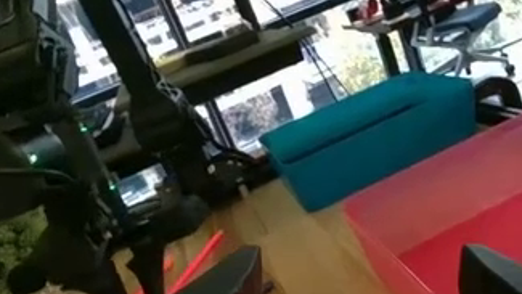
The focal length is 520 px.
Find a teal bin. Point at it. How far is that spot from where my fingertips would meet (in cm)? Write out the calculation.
Where the fingertips would meet: pixel (370, 268), depth ≈ 10.9 cm
Teal bin: pixel (395, 122), depth ≈ 61.9 cm
Ahead = object depth - fingertip depth = 61.9 - 10.9 = 51.0 cm
Right of the fingertips ≈ 8.0 cm
Down from the fingertips ≈ -8.6 cm
Distance = √(ahead² + right² + down²) = √(51.0² + 8.0² + (-8.6)²) = 52.3 cm
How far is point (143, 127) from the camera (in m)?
0.682
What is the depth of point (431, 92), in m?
0.728
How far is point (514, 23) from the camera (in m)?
3.399
